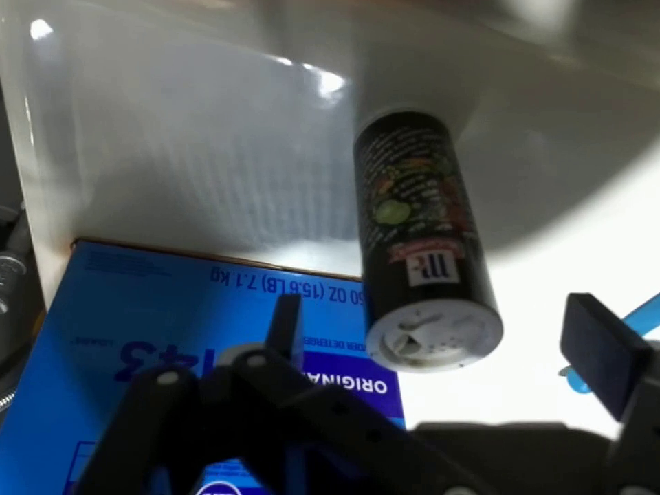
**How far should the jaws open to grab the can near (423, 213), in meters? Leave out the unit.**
0.037

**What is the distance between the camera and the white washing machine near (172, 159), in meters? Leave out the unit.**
0.208

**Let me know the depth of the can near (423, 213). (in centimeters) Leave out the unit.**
15.8

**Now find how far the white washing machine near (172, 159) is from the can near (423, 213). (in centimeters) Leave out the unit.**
11.1

